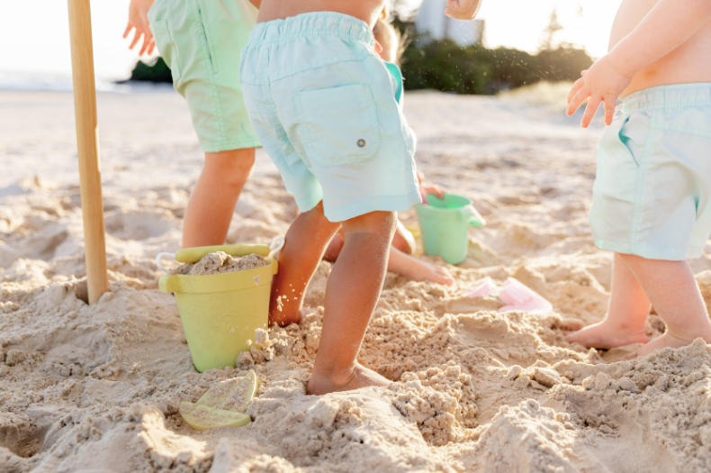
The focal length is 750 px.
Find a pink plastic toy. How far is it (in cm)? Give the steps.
Pixel: (513, 295)
Edge pixels: (475, 286), (552, 307)
Apparent size = sqrt((552 - 475)^2 + (307 - 286)^2) = 80 px
True size ≈ 14.3 cm
Distance from the camera = focal length * true size / apparent size = 750 * 14.3 / 80 = 134.1 cm
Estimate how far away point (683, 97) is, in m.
1.084
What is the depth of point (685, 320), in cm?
109.5
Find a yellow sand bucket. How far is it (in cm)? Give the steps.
Pixel: (222, 304)
Edge pixels: (197, 368), (244, 246)
Apparent size = sqrt((244 - 197)^2 + (368 - 246)^2) = 131 px
True size ≈ 18.6 cm
Distance from the camera = focal length * true size / apparent size = 750 * 18.6 / 131 = 106.5 cm
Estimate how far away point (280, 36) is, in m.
0.996
